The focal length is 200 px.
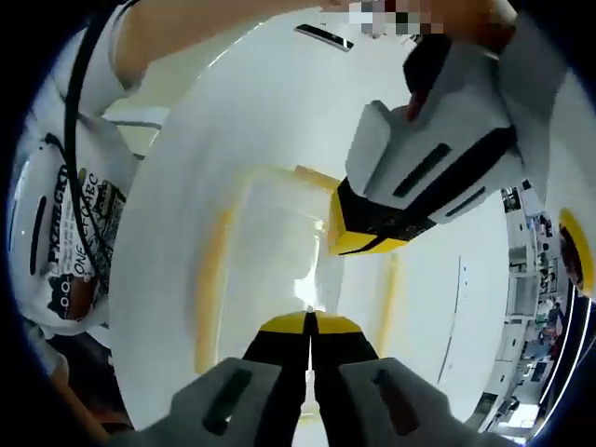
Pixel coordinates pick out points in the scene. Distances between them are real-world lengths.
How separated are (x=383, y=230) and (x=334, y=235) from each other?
26 millimetres

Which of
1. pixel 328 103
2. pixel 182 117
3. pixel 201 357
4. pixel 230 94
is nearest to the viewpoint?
pixel 201 357

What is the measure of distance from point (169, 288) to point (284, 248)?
0.435 ft

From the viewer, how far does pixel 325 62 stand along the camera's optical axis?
31.1 cm

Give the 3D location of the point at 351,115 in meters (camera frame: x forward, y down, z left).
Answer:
(0.291, -0.191, -0.073)

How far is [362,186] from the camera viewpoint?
68 mm

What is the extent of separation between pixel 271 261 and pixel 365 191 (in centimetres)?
15.1

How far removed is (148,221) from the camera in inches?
6.31

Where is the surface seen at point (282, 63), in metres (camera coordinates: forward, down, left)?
(0.270, -0.305, 0.048)

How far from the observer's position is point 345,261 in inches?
9.04

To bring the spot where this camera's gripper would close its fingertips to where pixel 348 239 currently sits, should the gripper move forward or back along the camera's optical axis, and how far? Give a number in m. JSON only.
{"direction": "back", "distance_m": 0.025}

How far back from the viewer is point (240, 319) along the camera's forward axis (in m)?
0.176

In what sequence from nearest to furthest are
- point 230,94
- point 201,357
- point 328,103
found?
point 201,357, point 230,94, point 328,103

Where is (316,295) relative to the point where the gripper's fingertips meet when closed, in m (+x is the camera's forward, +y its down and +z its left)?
(0.081, 0.021, 0.003)

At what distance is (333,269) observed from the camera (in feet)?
0.730

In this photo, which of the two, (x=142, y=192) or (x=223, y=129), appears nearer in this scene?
(x=142, y=192)

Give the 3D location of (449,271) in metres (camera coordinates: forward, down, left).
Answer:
(0.308, 0.087, -0.277)

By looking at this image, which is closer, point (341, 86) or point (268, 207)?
point (268, 207)

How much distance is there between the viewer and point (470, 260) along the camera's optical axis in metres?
0.354

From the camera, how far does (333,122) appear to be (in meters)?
0.271

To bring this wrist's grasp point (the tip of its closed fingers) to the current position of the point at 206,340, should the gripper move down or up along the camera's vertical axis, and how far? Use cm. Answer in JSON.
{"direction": "down", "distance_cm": 6.1}

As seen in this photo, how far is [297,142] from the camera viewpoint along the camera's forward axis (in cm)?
24.1

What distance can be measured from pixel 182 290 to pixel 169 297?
17mm

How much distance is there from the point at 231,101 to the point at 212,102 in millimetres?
27

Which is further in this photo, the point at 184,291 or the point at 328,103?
the point at 328,103

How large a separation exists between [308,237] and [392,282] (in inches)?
5.42

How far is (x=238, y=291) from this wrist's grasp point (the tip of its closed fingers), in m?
0.098
